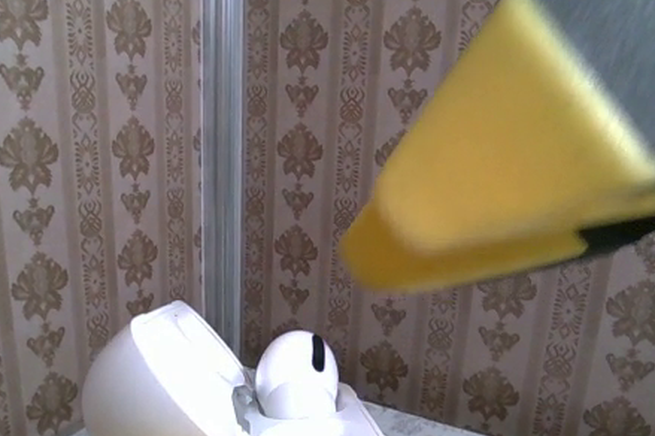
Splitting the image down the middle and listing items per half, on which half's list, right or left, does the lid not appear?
right

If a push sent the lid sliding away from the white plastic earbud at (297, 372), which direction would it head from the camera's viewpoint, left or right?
left

